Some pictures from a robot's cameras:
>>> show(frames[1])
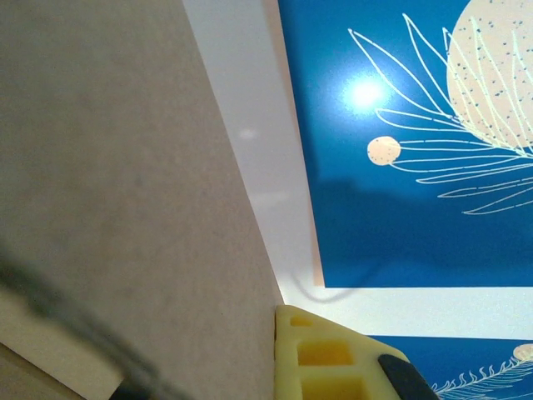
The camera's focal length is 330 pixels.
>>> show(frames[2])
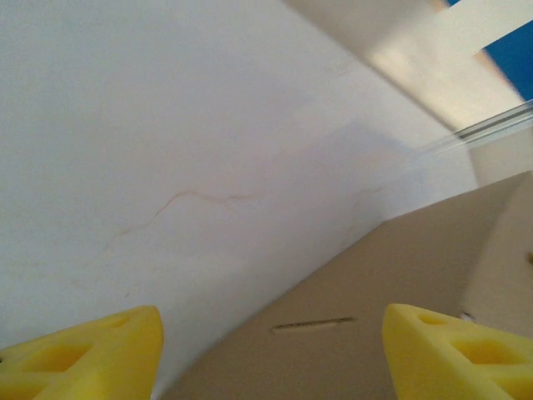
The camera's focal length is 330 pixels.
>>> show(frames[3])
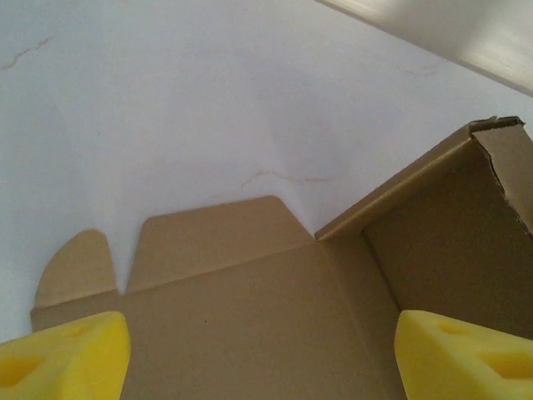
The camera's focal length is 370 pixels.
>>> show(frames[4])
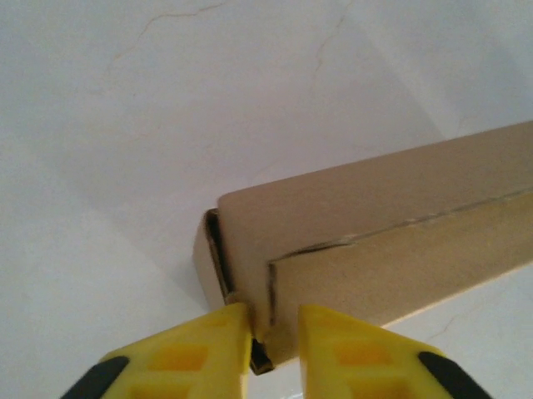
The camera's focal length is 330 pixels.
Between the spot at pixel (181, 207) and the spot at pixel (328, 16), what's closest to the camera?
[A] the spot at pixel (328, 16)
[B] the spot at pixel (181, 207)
[B]
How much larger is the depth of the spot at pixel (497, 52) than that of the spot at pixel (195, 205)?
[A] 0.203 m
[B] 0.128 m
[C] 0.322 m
[B]
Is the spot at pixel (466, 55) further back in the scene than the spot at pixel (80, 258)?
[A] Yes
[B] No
[A]
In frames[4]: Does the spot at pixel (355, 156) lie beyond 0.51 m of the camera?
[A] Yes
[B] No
[B]
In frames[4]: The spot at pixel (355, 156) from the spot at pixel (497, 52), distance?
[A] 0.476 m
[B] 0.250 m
[B]
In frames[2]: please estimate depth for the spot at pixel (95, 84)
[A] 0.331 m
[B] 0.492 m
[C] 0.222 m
[C]
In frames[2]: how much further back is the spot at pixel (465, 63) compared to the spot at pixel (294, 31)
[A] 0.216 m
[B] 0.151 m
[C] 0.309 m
[B]
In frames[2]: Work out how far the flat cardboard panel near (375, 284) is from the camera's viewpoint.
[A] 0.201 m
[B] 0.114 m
[A]
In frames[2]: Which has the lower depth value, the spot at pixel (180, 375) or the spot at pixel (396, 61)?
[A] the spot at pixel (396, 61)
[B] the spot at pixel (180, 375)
[B]
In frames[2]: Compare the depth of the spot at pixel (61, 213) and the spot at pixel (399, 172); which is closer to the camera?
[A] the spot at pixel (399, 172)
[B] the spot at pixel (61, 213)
[B]
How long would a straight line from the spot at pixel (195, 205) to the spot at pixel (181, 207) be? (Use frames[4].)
0.011 m
